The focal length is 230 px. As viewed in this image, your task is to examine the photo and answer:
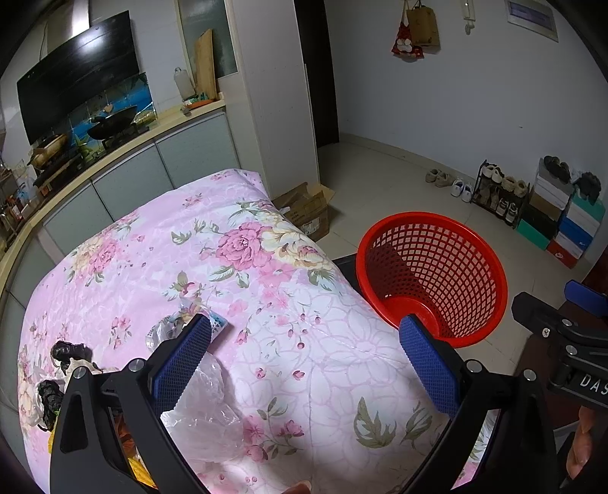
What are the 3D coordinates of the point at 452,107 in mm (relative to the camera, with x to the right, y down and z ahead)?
(1104, -1076, 1228)

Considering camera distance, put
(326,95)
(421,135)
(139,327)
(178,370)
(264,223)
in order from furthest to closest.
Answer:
(326,95)
(421,135)
(264,223)
(139,327)
(178,370)

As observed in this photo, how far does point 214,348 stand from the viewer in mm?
197

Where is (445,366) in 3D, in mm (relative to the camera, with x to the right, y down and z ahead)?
(51, 41, 65)

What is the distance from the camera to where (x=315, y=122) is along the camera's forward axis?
2028 mm

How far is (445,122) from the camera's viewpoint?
1.357m

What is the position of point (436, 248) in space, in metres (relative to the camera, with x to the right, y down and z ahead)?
(0.212, -0.006, 0.330)

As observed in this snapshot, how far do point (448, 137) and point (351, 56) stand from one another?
3.706ft

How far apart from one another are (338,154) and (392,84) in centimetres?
84.8

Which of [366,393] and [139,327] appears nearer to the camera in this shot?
[366,393]

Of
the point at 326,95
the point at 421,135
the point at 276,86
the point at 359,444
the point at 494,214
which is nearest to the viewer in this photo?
the point at 359,444

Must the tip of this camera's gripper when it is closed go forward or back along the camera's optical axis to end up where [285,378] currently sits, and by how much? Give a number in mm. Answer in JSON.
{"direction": "forward", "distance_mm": 36}

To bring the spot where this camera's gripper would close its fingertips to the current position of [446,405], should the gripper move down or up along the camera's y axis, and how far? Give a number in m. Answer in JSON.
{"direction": "down", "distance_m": 0.018}

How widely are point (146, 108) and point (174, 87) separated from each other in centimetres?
23.1

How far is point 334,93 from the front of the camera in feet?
6.373

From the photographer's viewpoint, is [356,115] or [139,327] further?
[356,115]

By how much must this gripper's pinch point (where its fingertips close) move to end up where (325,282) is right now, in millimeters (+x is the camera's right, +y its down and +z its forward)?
(22, -6, 95)

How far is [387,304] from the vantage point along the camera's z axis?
40.8cm

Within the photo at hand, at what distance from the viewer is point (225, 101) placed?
91.1 cm

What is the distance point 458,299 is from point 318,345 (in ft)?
0.904

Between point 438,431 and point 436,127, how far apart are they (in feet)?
6.519

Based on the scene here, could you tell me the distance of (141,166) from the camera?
84.4 cm

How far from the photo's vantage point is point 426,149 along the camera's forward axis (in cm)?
165.1

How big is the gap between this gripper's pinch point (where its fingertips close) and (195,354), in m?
0.064

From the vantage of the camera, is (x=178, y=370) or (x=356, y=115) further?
(x=356, y=115)

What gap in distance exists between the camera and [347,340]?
0.601 ft

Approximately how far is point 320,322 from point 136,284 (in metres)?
0.255
